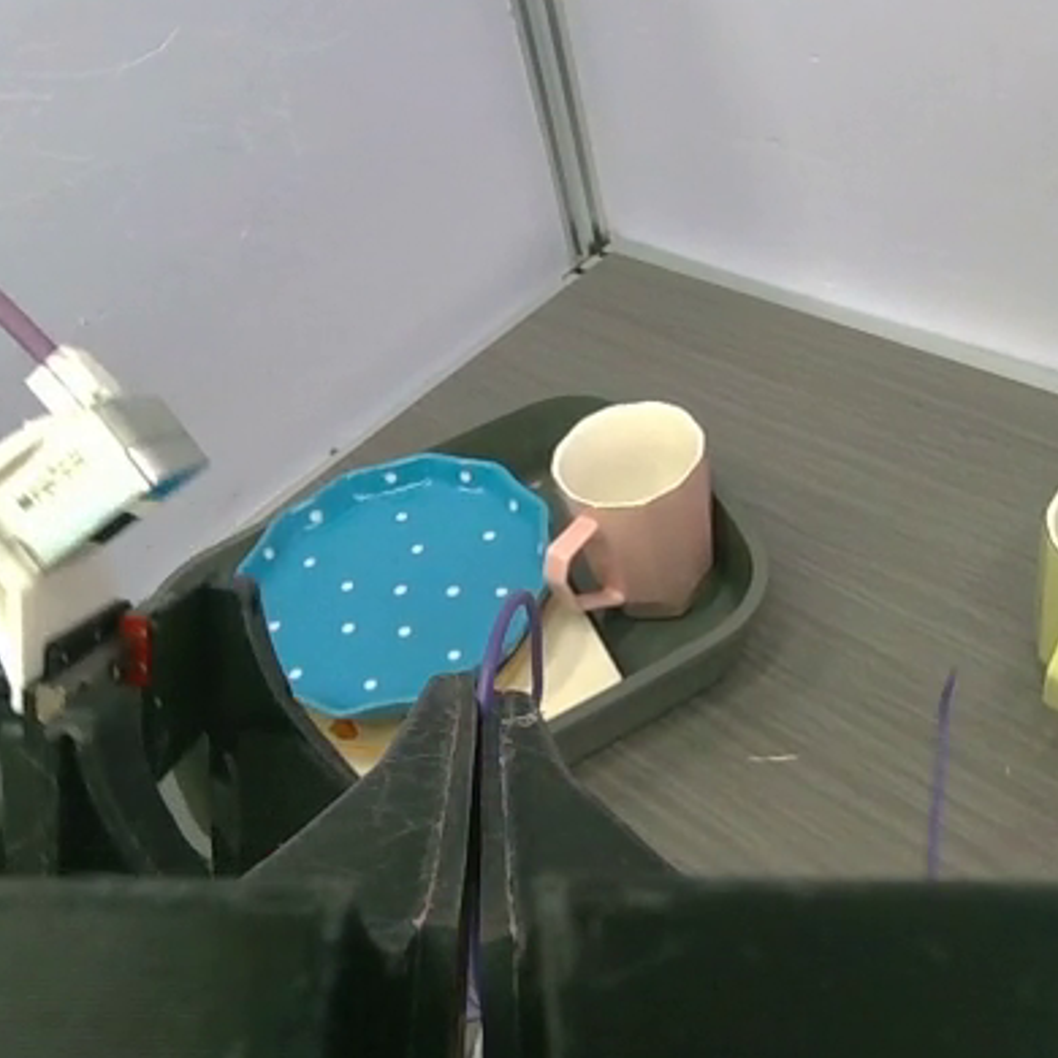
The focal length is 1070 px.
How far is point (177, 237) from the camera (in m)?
0.736
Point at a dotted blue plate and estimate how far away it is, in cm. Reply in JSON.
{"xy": [389, 573], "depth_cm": 63.1}
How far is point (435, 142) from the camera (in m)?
0.840
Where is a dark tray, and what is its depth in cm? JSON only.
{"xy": [671, 657], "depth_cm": 53.7}
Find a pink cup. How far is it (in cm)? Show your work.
Pixel: (630, 467)
Endpoints: (629, 405), (629, 614)
Size in the image = 614 - 405 = 209 px
Physical size: about 11.9 cm
Distance from the camera = focal length * physical size / size in the image = 1070 * 11.9 / 209 = 60.9 cm
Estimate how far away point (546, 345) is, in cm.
85.5
